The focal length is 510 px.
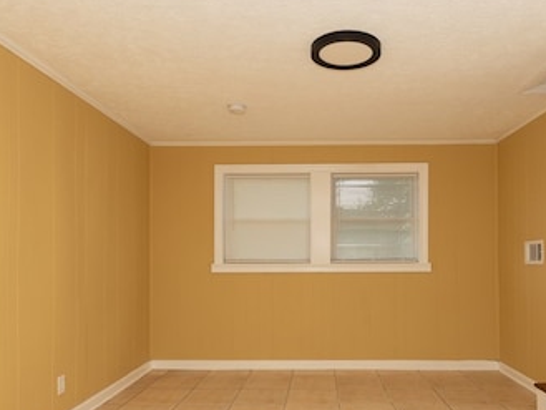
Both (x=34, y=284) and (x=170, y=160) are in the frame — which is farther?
(x=170, y=160)

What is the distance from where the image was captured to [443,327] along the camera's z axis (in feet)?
17.1

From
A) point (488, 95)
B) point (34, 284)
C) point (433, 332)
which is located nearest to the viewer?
point (34, 284)

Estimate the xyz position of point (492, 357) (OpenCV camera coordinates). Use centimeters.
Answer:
(234, 163, 513)

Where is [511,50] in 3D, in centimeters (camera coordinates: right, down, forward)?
(148, -94, 313)

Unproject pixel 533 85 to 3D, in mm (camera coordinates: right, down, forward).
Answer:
(1934, -875, 3716)

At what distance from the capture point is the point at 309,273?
545 centimetres

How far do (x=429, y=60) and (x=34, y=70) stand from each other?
2498 mm

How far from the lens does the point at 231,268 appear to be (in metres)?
5.53

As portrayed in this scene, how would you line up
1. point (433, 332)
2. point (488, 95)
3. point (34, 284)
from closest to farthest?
point (34, 284)
point (488, 95)
point (433, 332)

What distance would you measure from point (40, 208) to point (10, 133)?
1.70 feet

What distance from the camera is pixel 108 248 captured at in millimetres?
4529

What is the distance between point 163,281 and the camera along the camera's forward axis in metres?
5.61

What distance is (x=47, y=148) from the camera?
3.55m

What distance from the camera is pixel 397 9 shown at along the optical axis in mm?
2638

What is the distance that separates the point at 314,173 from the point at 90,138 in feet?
7.56

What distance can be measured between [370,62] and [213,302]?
3296 mm

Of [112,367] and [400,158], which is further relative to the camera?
[400,158]

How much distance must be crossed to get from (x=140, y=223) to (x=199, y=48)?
103 inches

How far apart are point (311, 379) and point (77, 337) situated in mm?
2226

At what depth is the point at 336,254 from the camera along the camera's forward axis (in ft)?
18.0

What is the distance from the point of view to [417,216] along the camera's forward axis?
17.8ft
